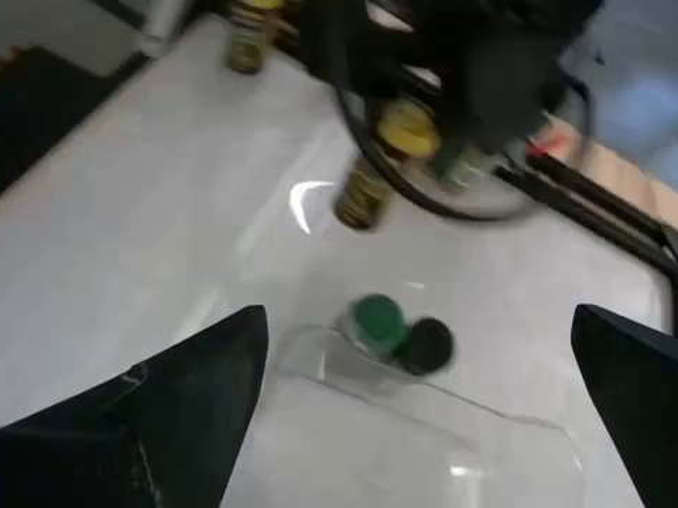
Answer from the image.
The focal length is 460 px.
distance, fingertips to the yellow lid at column 407, row 129 - 23.7 centimetres
